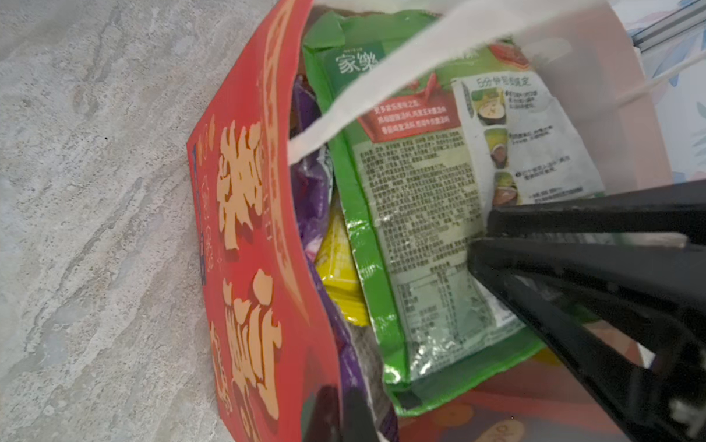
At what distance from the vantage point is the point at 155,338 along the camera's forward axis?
305 millimetres

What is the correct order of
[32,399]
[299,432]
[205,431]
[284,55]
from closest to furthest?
[284,55], [299,432], [32,399], [205,431]

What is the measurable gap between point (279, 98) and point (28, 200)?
0.279 meters

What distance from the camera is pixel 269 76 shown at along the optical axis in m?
0.114

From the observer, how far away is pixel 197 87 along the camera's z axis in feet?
1.120

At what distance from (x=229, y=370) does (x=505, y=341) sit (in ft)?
0.498

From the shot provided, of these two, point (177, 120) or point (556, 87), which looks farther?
point (177, 120)

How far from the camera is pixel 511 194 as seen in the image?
0.168 meters

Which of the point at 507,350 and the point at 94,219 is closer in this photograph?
the point at 507,350

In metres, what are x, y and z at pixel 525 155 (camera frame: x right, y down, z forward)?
(0.077, -0.028, 0.174)

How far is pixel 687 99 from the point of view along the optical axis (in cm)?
70.3

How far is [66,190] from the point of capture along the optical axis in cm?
29.0

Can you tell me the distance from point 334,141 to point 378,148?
0.017 meters

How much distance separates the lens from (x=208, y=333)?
322 millimetres

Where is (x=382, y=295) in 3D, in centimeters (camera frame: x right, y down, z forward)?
(1.0, 2.4, 14.2)

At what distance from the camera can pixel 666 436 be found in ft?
0.399

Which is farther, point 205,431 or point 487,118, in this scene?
point 205,431

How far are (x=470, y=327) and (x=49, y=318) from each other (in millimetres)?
287

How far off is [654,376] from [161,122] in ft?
1.136

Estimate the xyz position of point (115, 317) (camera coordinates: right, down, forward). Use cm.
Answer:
(-17.7, 6.5, 29.5)

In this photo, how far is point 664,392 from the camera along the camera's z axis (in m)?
0.119

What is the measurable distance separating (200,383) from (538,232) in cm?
27.5

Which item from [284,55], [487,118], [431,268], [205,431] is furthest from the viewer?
[205,431]
